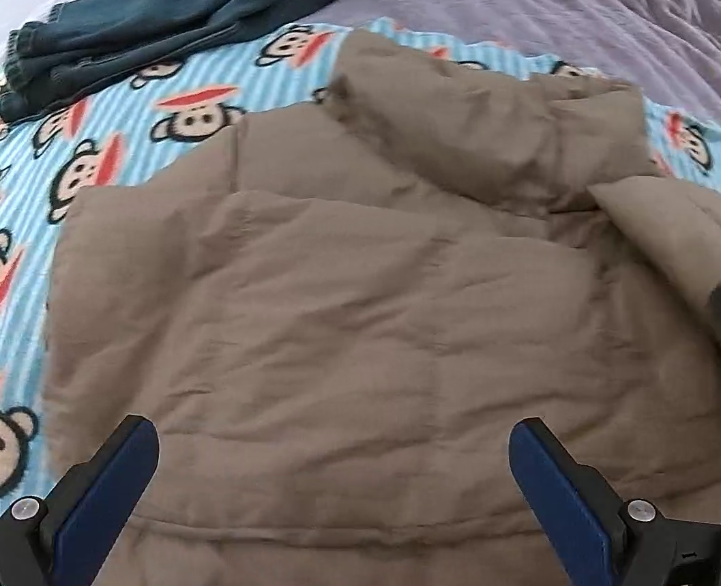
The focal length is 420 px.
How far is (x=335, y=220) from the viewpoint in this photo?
0.21 m

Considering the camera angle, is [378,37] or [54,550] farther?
[378,37]

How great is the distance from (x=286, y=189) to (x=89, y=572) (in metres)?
0.21

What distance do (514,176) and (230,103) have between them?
0.23 metres

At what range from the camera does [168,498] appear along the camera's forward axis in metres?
0.16

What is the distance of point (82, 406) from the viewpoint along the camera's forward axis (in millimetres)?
168

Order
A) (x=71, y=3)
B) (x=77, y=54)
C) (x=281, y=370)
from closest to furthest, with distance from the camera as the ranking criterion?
(x=281, y=370)
(x=77, y=54)
(x=71, y=3)

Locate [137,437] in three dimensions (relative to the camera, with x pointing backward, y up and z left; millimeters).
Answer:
(-90, -36, 55)

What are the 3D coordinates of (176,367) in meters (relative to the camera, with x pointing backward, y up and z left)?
(-0.190, -0.036, 0.089)

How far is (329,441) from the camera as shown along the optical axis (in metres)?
0.17

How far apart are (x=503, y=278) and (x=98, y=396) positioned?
21.1 cm

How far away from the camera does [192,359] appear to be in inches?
7.50

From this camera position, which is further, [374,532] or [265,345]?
[265,345]

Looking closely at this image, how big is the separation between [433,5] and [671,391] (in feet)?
1.56

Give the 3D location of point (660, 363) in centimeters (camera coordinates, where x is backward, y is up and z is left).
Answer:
(-19.5, -3.9, -17.3)

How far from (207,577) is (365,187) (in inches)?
8.65

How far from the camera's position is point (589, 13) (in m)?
0.46

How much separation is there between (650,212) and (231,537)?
281mm

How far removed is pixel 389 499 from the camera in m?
0.16

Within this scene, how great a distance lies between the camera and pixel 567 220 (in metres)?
0.26

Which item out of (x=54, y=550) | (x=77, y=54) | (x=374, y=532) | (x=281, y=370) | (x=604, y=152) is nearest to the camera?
(x=54, y=550)

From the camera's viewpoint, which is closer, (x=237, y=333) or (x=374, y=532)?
(x=374, y=532)

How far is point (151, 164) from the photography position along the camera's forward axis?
281 millimetres
